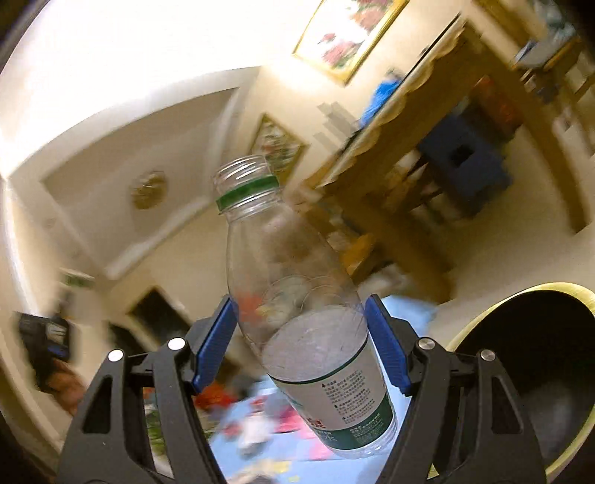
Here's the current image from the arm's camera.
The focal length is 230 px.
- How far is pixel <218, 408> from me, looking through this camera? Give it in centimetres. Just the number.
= 141.6
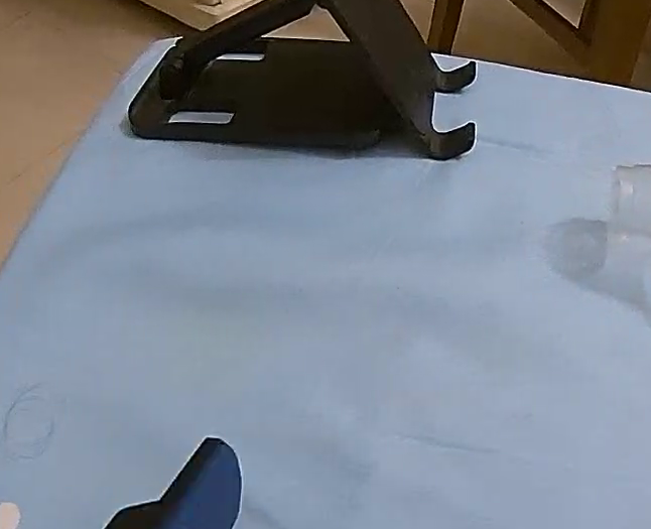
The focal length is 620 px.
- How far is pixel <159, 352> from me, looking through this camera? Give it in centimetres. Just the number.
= 18.4
